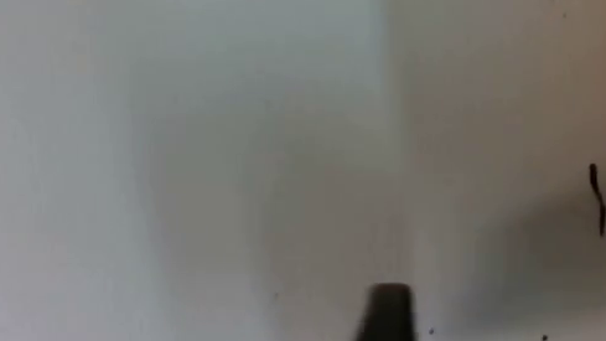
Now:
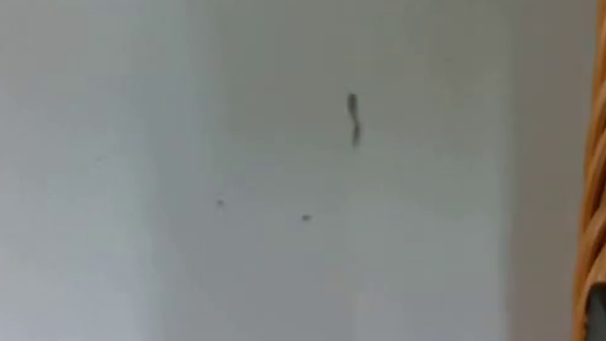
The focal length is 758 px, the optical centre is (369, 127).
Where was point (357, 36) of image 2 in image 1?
[597, 84]
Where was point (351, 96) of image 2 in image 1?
[591, 166]
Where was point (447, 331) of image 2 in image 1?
out of view
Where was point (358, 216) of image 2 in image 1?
out of view
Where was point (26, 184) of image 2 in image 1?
[188, 334]
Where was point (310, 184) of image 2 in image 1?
[545, 289]
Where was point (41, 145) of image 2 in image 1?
[202, 282]
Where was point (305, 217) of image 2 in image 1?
[540, 332]
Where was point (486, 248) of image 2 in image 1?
out of view
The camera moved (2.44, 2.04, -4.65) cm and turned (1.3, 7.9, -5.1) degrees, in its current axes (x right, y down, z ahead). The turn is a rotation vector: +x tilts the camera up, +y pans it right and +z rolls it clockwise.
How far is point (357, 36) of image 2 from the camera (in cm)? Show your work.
In image 1: (597, 84)
Lens distortion: small
With the camera's turn undone = (597, 84) rotated by (-1.3, -7.9, 5.1) degrees = (489, 118)
Parallax in x = 489 - 357 = 132 px
Pixels from centre = 489 - 369 = 120 px
Depth = (focal length * move right - pixels from centre * move ahead) / parallax = (758 * 2.44 - 120 * (-4.65)) / 132 = (1849.52 - (-558)) / 132 = 2407.52 / 132 = 18.2 cm
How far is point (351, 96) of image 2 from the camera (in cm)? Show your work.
In image 1: (591, 166)
Lens distortion: small
With the camera's turn undone = (591, 166) rotated by (-1.3, -7.9, 5.1) degrees = (477, 196)
Parallax in x = 477 - 351 = 126 px
Pixels from centre = 477 - 369 = 108 px
Depth = (focal length * move right - pixels from centre * move ahead) / parallax = (758 * 2.44 - 108 * (-4.65)) / 126 = (1849.52 - (-502.2)) / 126 = 2351.72 / 126 = 18.7 cm
